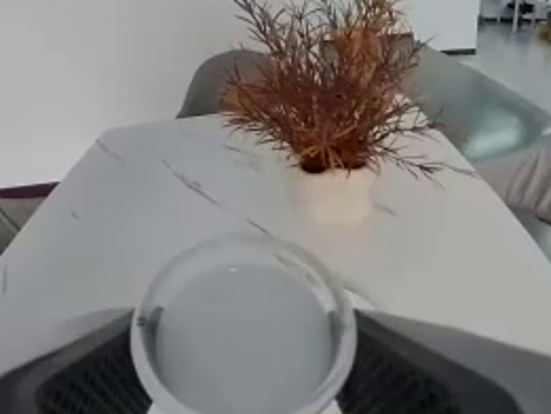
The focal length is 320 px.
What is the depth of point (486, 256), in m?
0.28
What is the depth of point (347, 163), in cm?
31.6
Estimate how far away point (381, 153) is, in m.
0.28
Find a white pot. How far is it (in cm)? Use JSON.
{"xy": [330, 195], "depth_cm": 33.4}
